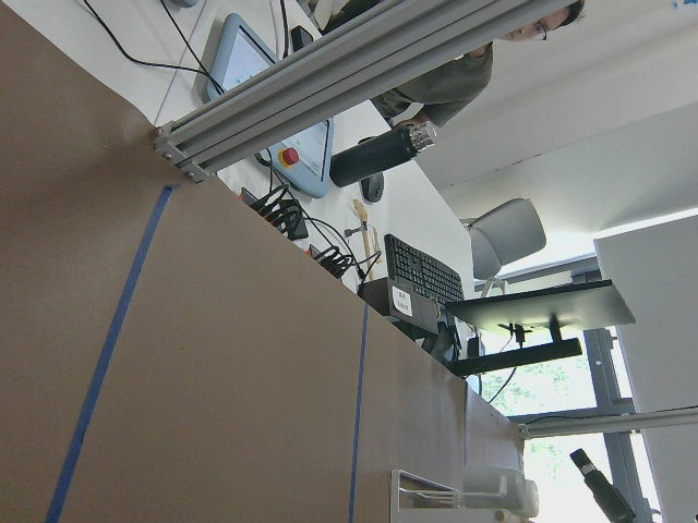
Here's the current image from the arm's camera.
how far is pixel 375,316 from pixel 46,229 in real life
(a) 855 millimetres
(b) 540 millimetres
(b)
How far does the camera sit from pixel 375,316?
(a) 3475 millimetres
(b) 857 millimetres
(c) 1366 millimetres
(d) 2179 millimetres
(b)
Depth check: is pixel 375,247 in front of pixel 517,192 from the camera's point of view?
(a) No
(b) Yes
(b)
From this vantage point, how far off is pixel 445,460?
(a) 1456 millimetres
(b) 612 millimetres
(c) 944 millimetres
(c)
I'd like to know how much farther pixel 634,112 is than pixel 481,37 from where the camera is.
(a) 707 millimetres
(b) 1078 millimetres
(c) 1644 millimetres
(d) 464 millimetres
(c)
Estimate depth: pixel 46,229.
(a) 892 millimetres
(b) 1891 millimetres
(c) 421 millimetres
(c)
